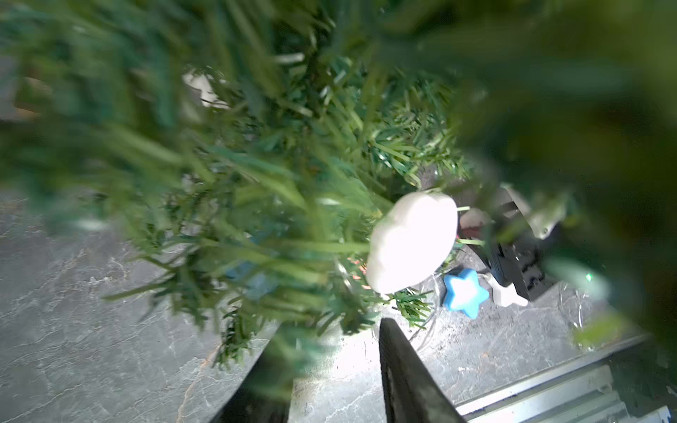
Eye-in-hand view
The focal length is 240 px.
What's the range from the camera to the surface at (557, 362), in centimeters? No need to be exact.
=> That's 32 cm.
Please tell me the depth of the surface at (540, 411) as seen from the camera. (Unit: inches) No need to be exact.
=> 12 in or so.
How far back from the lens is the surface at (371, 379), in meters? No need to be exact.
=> About 0.28 m.
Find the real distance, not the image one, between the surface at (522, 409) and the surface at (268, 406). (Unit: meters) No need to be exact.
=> They're about 0.40 m apart.
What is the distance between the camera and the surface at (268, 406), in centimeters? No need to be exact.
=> Looks like 7 cm.
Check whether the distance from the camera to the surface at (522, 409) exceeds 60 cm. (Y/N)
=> N
